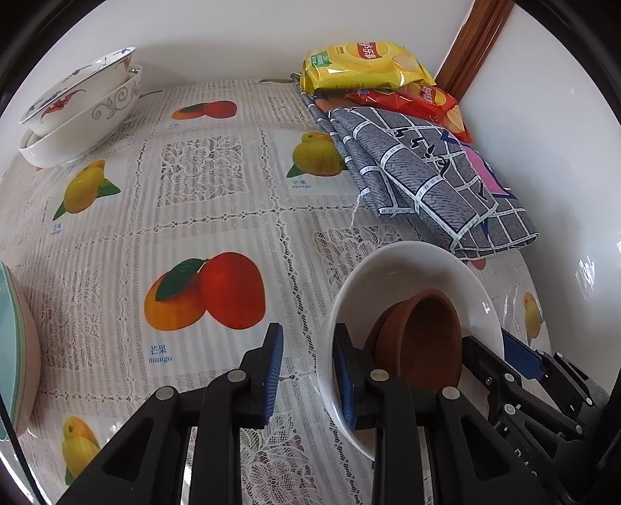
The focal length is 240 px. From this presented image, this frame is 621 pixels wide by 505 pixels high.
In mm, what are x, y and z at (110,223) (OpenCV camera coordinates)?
(-163, -39, 147)

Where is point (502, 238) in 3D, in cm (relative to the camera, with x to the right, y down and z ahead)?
(23.5, -3.8, 21.3)

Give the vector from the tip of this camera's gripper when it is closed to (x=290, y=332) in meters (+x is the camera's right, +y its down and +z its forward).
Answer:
(-0.010, 0.004, 0.017)

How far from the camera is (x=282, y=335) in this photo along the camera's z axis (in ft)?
0.37

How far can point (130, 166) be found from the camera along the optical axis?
171 millimetres

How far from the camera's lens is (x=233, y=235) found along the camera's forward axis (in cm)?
16.7

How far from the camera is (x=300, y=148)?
0.22 meters

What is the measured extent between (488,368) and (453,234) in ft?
0.30

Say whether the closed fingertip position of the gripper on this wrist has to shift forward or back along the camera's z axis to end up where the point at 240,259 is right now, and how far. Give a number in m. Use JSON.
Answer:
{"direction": "forward", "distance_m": 0.030}

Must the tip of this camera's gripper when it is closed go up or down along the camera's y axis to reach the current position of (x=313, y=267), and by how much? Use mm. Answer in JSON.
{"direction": "up", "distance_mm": 37}

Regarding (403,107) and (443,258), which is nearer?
(443,258)

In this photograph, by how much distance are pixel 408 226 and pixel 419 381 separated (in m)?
0.14

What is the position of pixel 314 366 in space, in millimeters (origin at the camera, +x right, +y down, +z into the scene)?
(5, 60, 142)

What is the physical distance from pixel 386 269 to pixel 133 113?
0.37 meters

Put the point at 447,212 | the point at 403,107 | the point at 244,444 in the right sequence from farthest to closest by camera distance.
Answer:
1. the point at 403,107
2. the point at 447,212
3. the point at 244,444

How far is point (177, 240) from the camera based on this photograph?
0.16 m

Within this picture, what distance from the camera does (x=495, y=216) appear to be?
22.4cm

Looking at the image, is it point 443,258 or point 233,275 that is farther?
point 233,275

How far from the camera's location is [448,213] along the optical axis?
143 mm

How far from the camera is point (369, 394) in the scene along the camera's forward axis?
7.1 centimetres

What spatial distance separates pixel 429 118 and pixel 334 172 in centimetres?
20.8

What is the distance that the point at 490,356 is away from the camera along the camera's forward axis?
0.10 meters

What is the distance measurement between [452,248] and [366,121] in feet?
0.46

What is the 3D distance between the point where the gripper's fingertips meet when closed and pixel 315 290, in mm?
40

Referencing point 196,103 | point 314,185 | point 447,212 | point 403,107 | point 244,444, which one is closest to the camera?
point 244,444

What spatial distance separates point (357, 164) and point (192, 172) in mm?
150

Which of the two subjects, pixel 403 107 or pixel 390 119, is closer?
pixel 390 119
